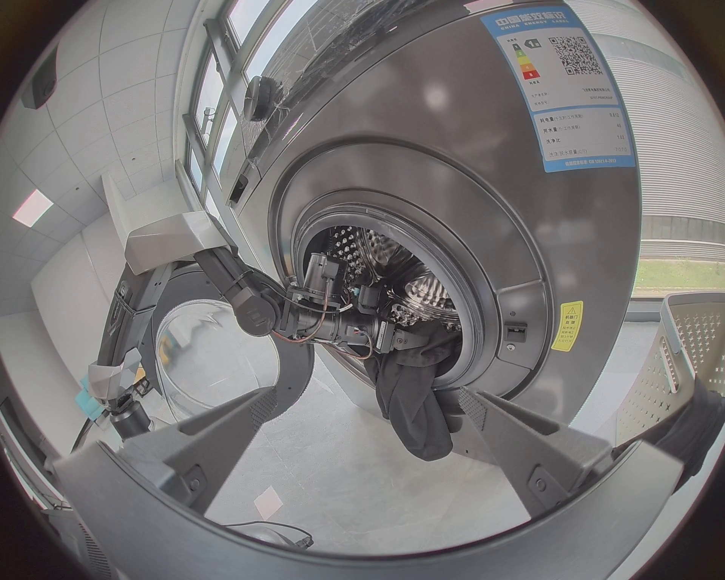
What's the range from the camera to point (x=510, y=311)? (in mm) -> 152
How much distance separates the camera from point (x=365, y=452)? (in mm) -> 493
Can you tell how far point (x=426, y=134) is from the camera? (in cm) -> 11.2
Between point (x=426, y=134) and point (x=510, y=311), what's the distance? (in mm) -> 162
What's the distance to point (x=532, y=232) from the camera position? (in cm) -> 10.5
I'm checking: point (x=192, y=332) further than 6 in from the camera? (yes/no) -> Yes.
